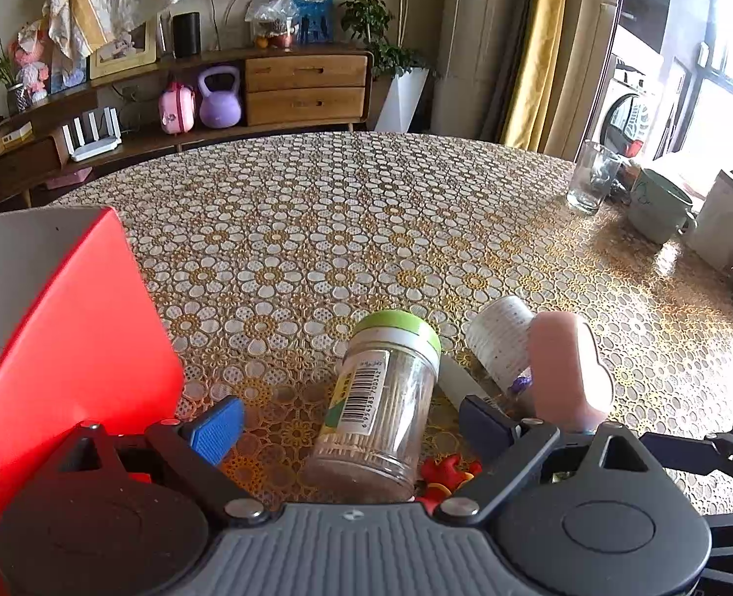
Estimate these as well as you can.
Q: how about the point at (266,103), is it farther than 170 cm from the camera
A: No
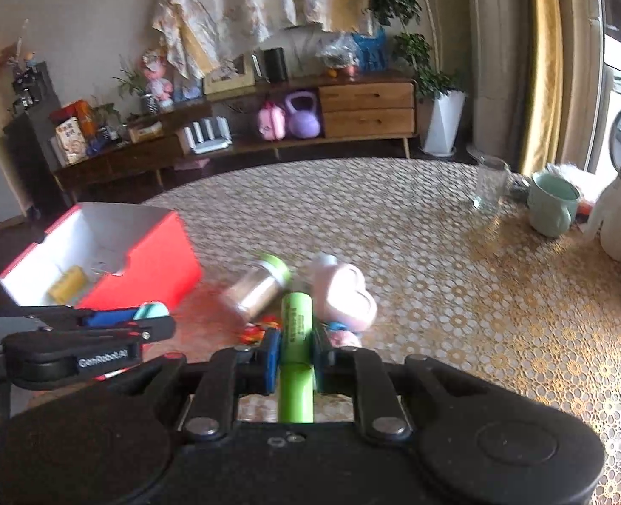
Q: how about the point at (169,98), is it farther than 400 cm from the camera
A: No
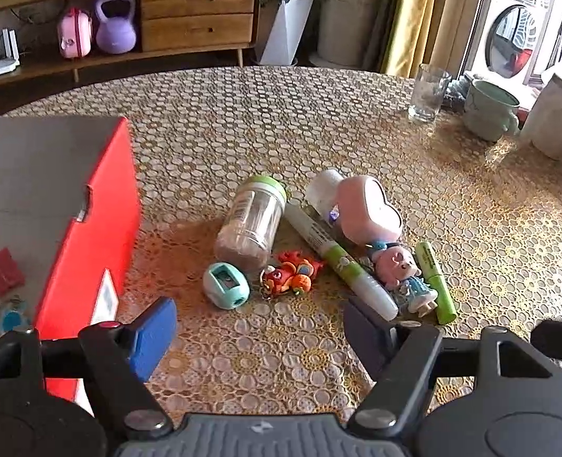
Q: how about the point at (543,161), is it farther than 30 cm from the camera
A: Yes
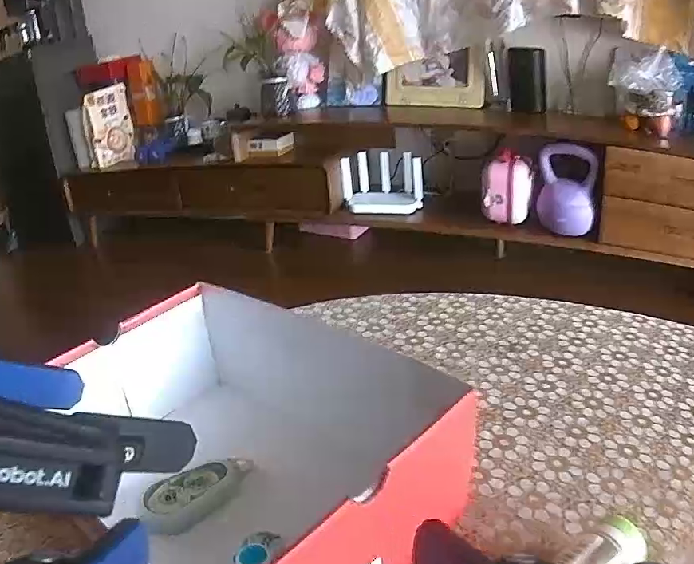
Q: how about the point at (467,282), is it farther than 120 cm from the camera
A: Yes
